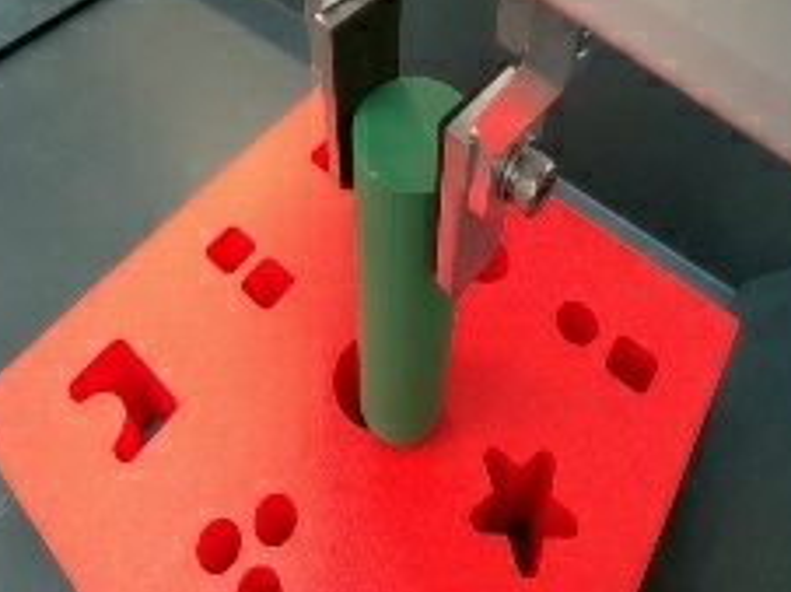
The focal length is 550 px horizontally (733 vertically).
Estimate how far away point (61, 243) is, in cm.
32.4
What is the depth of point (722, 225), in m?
0.295
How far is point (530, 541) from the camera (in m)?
0.220
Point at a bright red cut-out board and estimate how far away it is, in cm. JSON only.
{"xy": [271, 572], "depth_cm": 18.5}
